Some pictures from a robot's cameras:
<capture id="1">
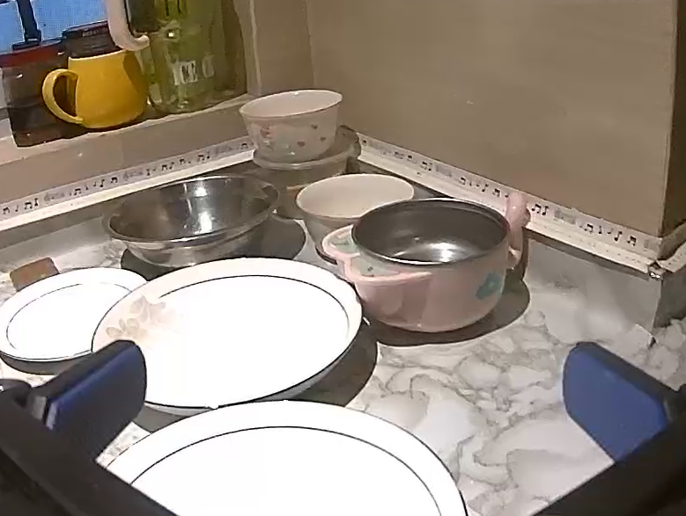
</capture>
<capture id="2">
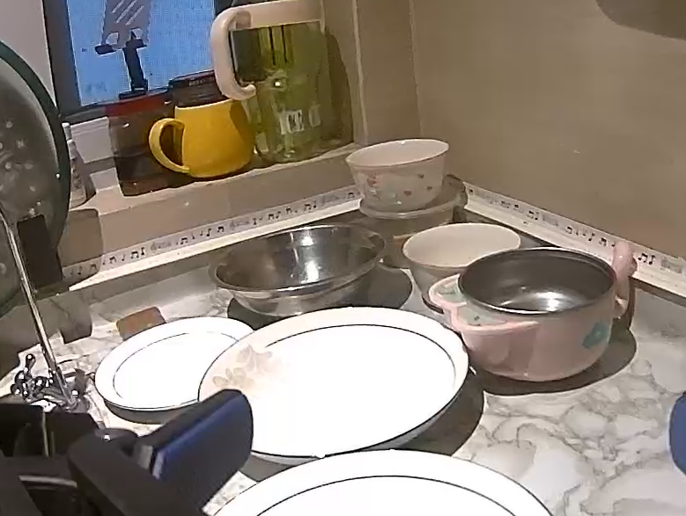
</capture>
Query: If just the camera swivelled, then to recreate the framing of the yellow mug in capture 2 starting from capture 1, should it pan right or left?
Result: left
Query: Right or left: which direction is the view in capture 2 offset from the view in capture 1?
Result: left
